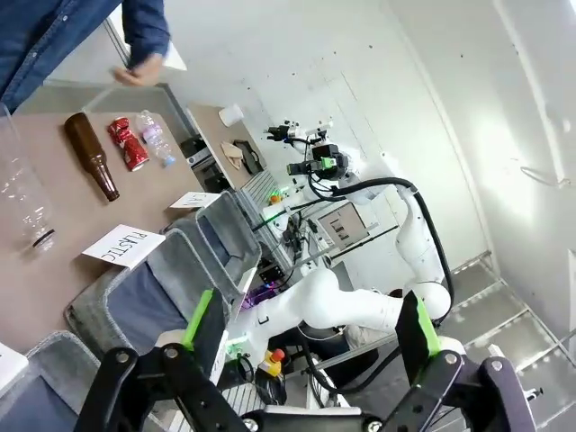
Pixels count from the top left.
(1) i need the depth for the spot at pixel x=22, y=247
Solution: 38 cm.
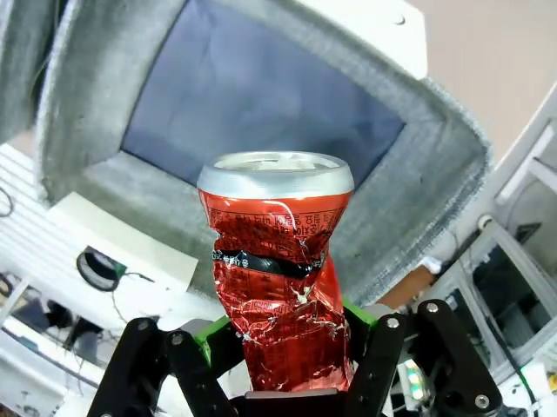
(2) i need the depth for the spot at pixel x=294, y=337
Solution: 10 cm.
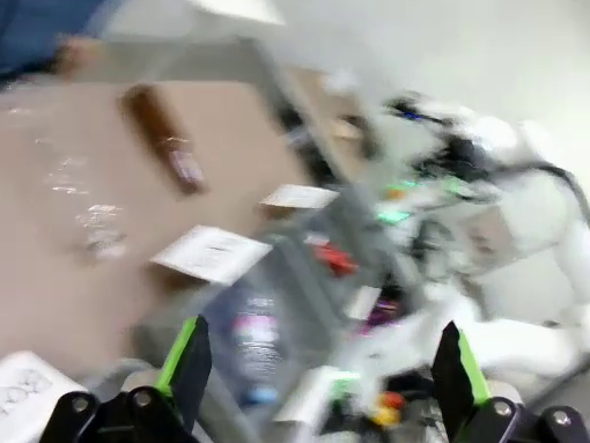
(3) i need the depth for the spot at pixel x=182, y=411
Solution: 10 cm.
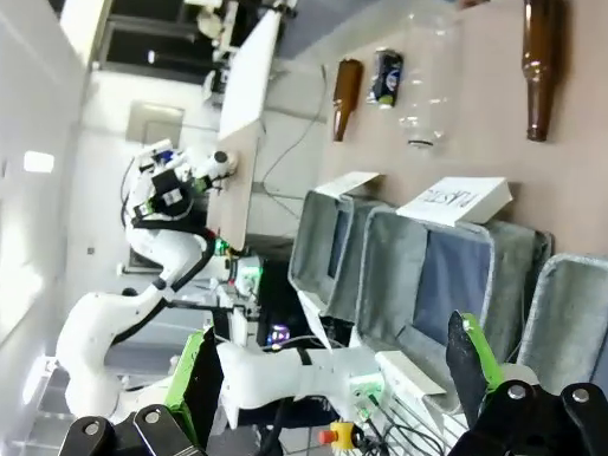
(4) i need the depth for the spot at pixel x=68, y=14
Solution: 374 cm.
